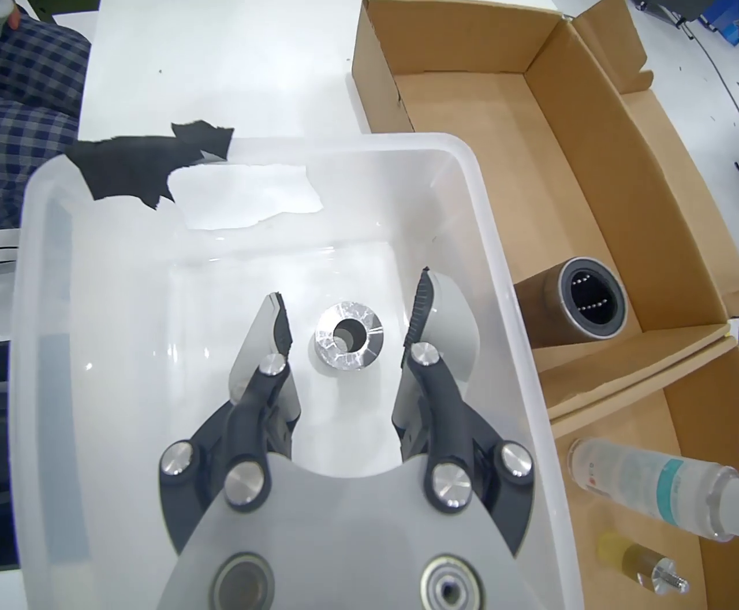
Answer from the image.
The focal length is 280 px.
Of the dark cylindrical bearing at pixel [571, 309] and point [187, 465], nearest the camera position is point [187, 465].
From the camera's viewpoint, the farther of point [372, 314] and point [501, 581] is point [372, 314].
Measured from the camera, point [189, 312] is 0.188 meters away.
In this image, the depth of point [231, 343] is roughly 0.187 meters.
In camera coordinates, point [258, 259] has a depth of 0.201 meters.
